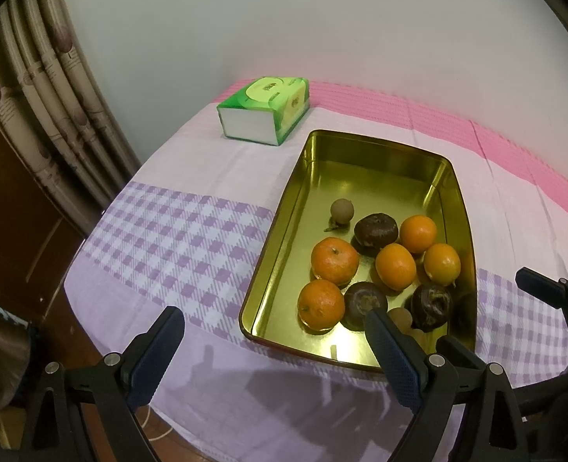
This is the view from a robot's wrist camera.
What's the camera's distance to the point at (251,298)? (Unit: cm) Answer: Estimated at 16.3 cm.
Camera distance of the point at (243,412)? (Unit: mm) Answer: Roughly 147 mm.
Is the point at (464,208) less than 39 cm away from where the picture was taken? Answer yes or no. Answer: Yes.
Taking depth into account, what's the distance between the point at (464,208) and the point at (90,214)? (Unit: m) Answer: The distance is about 1.191 m.
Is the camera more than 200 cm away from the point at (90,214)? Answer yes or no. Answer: No.
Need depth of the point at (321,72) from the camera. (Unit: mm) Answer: It's 446 mm away.
